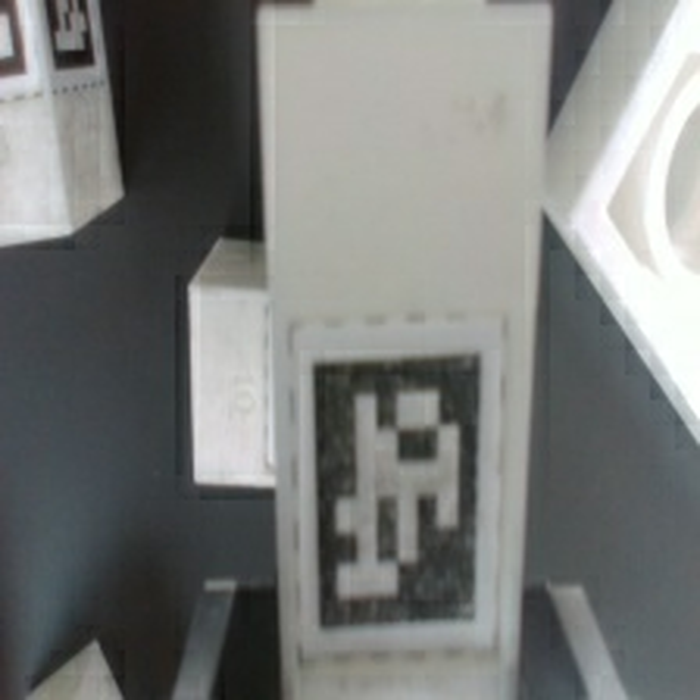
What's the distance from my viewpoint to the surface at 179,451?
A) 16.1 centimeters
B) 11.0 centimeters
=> A
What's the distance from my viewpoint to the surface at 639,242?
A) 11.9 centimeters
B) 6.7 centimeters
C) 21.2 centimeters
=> A
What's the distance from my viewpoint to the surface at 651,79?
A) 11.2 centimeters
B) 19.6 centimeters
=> A
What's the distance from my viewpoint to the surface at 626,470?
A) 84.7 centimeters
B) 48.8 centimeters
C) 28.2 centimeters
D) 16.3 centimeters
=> D
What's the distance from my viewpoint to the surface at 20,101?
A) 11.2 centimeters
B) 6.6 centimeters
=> A
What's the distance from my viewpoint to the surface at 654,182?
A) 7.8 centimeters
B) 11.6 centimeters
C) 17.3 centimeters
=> B
